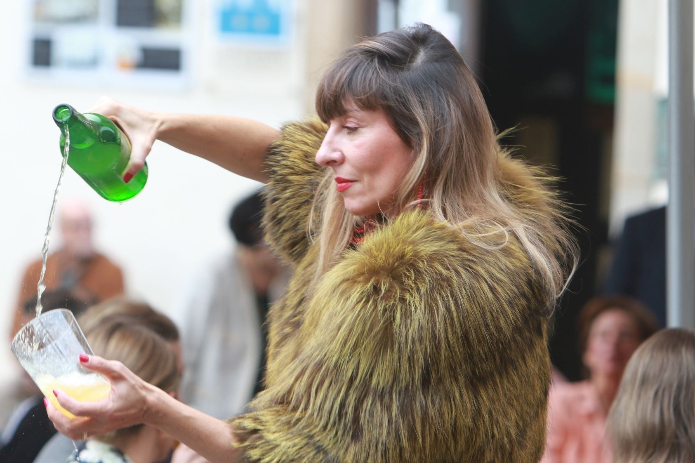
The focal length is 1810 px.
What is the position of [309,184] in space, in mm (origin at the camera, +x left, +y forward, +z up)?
(87, 4169, 109)

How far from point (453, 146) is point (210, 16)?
8099 millimetres

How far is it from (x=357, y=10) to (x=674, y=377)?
25.0 feet

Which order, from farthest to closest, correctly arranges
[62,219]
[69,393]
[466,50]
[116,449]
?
[466,50]
[62,219]
[116,449]
[69,393]

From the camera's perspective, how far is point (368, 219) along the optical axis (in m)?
3.66

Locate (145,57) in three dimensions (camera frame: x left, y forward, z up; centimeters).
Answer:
(124, 1116, 107)

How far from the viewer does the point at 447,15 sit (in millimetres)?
11055

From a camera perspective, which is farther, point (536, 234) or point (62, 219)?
point (62, 219)

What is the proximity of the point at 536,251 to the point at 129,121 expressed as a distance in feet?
3.19

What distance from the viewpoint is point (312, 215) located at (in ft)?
13.4

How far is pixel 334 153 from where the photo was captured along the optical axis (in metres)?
3.47

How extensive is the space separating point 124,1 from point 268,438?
830 cm

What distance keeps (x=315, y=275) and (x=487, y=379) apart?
2.40 feet

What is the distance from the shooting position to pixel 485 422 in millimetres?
3125

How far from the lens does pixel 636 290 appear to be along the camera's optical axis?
26.8 ft

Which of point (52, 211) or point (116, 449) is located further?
point (116, 449)

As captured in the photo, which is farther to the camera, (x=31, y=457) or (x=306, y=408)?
(x=31, y=457)

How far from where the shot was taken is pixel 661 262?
8.02 meters

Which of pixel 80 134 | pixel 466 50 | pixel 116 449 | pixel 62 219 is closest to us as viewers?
pixel 80 134

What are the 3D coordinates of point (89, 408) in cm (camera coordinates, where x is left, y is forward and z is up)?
(40, 277, -27)

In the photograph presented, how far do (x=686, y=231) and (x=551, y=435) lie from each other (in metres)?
1.85

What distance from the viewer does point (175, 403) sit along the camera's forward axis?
115 inches

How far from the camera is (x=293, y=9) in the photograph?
11.6m
